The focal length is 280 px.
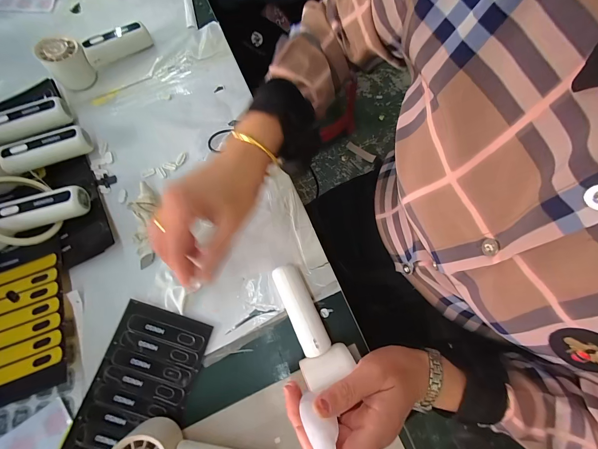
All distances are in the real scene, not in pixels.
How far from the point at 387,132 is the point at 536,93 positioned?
1.187m

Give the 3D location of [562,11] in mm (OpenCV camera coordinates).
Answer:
(132, -107, 139)

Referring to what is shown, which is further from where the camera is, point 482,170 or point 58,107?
point 58,107

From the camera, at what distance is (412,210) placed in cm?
24.5

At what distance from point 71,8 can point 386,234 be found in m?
0.678

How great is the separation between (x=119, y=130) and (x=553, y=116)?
1.626ft

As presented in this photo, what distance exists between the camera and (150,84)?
0.440 m

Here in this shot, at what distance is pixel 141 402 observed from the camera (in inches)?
12.15

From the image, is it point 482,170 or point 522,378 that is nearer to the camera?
point 482,170

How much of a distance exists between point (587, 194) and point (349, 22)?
0.254m

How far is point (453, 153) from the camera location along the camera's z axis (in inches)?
7.85

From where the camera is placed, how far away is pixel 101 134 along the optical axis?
1.357ft

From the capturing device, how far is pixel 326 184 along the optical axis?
1.191 meters

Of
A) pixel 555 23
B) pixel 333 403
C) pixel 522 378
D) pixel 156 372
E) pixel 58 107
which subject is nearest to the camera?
pixel 555 23

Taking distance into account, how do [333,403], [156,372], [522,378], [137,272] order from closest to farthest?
[333,403] → [522,378] → [156,372] → [137,272]

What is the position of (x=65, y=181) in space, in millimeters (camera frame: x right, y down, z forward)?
(-333, -61, 394)

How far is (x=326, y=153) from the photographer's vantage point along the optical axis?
47.59 inches

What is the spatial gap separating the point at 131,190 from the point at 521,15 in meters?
0.434

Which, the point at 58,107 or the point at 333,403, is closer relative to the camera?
the point at 333,403

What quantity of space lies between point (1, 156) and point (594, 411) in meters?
0.709

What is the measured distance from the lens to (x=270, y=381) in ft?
1.037

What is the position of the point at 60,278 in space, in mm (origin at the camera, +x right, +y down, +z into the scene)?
(-295, 67, 342)

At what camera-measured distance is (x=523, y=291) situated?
0.196 m
